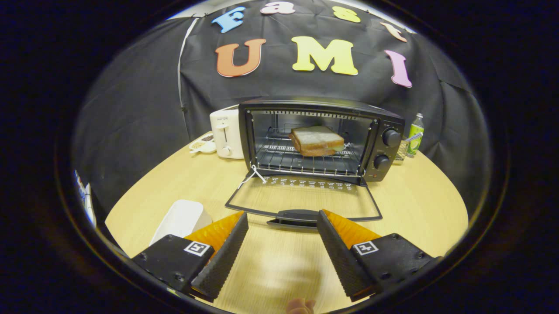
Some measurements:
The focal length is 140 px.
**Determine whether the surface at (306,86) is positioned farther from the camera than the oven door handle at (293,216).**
yes

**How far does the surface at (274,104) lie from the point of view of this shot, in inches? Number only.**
10.2

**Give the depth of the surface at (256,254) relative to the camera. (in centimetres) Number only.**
18.2

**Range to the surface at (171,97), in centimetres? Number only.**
67.8

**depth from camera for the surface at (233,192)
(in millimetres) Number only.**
324

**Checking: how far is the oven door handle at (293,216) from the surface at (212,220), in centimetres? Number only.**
16.4

